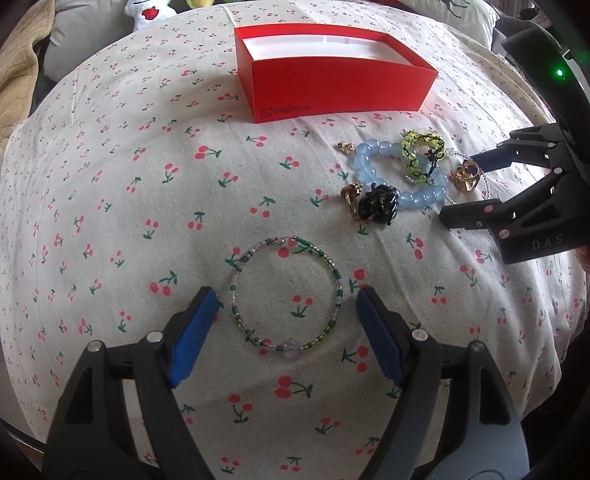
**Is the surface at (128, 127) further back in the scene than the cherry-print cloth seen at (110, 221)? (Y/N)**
Y

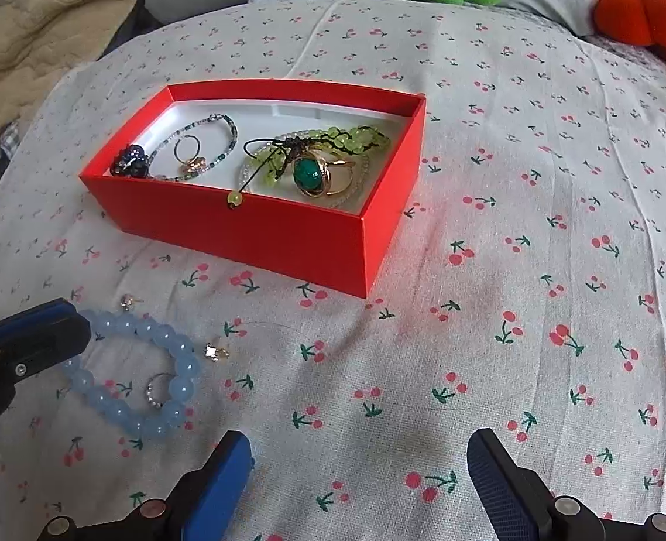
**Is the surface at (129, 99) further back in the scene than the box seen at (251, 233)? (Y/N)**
Y

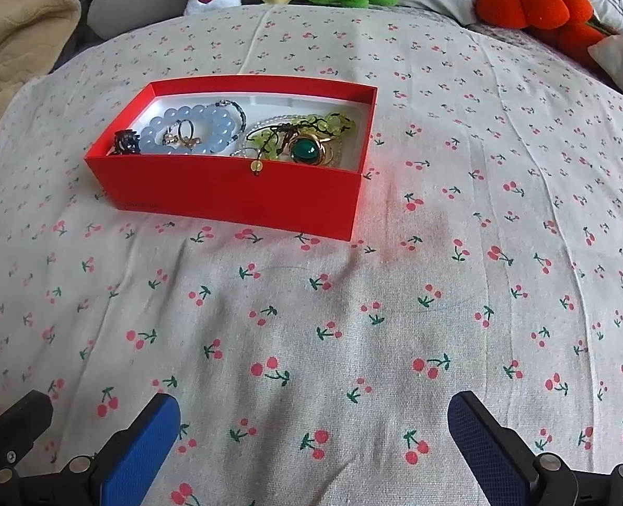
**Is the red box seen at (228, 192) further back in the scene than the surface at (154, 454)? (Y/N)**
Y

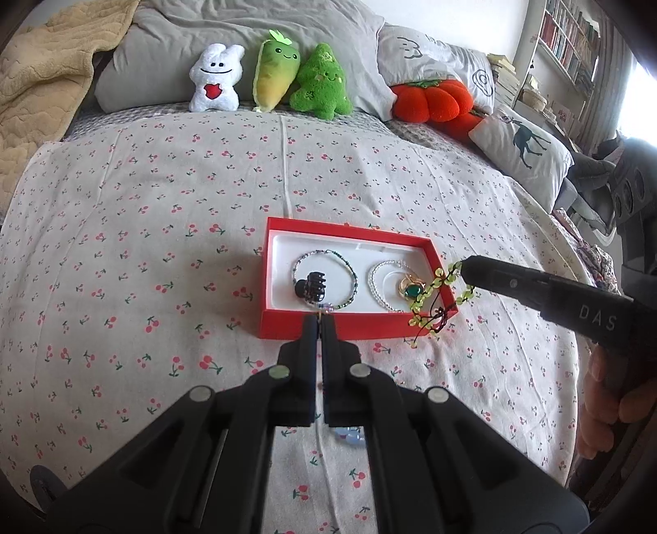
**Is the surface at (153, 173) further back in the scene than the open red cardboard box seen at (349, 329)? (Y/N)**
Y

